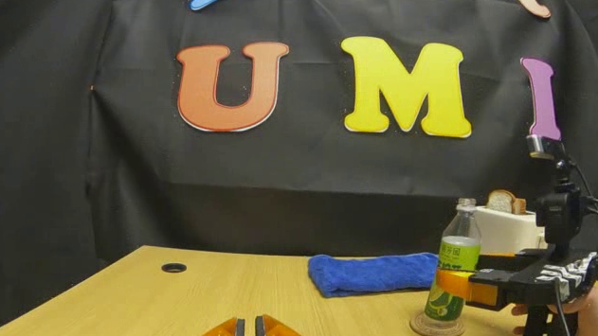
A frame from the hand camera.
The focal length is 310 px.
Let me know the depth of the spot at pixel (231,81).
Estimated at 76.2cm.
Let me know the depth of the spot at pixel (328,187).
Estimated at 69.1cm.
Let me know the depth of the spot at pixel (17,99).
Estimated at 48.4cm.
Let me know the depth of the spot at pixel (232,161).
Estimated at 72.0cm.
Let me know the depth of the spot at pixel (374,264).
Estimated at 57.1cm.
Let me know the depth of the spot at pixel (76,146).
Estimated at 67.0cm.
